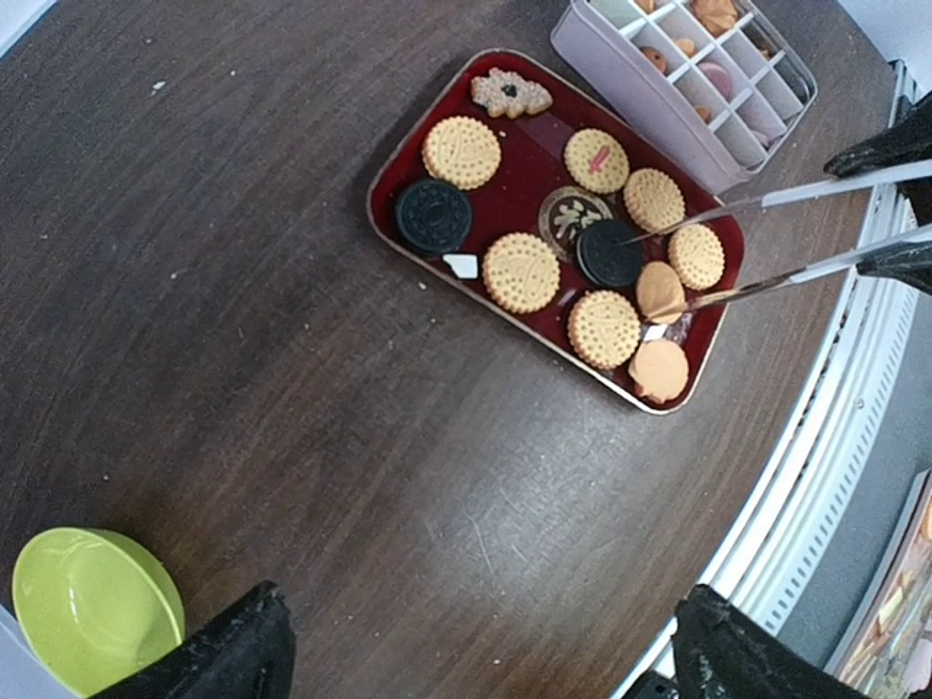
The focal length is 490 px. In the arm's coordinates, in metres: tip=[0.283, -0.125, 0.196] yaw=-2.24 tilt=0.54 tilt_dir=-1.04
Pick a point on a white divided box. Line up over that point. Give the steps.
White divided box: pixel (600, 35)
Going straight down, the gripper lands at: (415, 480)
Offset right in the picture ≈ 0.112 m
Offset up in the picture ≈ 0.290 m
Picture right, in the arm's axes = (cos(yaw), sin(yaw)) = (cos(-2.24), sin(-2.24)) = (-0.620, -0.784)
Picture up, in the arm's axes = (-sin(yaw), cos(yaw)) = (0.784, -0.620)
Move = offset right × picture right + offset up × picture up = 0.112 × (-0.620, -0.784) + 0.290 × (0.784, -0.620) = (0.158, -0.268) m
New position = tip + move = (0.283, -0.125) + (0.158, -0.268) = (0.441, -0.393) m
Length of the move = √(0.158² + (-0.268)²) = 0.311 m
Lined up to begin with (within 0.02 m)? 0.311 ≥ 0.02, so no
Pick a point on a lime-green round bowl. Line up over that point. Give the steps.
Lime-green round bowl: pixel (95, 600)
Going straight down, the gripper lands at: (415, 480)
Offset right in the picture ≈ -0.206 m
Offset up in the picture ≈ -0.083 m
Picture right, in the arm's axes = (cos(yaw), sin(yaw)) = (cos(-2.24), sin(-2.24)) = (-0.620, -0.784)
Picture up, in the arm's axes = (-sin(yaw), cos(yaw)) = (0.784, -0.620)
Move = offset right × picture right + offset up × picture up = -0.206 × (-0.620, -0.784) + (-0.083) × (0.784, -0.620) = (0.063, 0.213) m
New position = tip + move = (0.283, -0.125) + (0.063, 0.213) = (0.346, 0.088) m
Length of the move = √(0.063² + 0.213²) = 0.222 m
Lined up to begin with (within 0.02 m)? 0.222 ≥ 0.02, so no
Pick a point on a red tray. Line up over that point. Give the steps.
Red tray: pixel (532, 174)
Going straight down, the gripper lands at: (415, 480)
Offset right in the picture ≈ 0.072 m
Offset up in the picture ≈ 0.192 m
Picture right, in the arm's axes = (cos(yaw), sin(yaw)) = (cos(-2.24), sin(-2.24)) = (-0.620, -0.784)
Picture up, in the arm's axes = (-sin(yaw), cos(yaw)) = (0.784, -0.620)
Move = offset right × picture right + offset up × picture up = 0.072 × (-0.620, -0.784) + 0.192 × (0.784, -0.620) = (0.106, -0.175) m
New position = tip + move = (0.283, -0.125) + (0.106, -0.175) = (0.389, -0.300) m
Length of the move = √(0.106² + (-0.175)²) = 0.205 m
Lined up to begin with (within 0.02 m)? 0.205 ≥ 0.02, so no
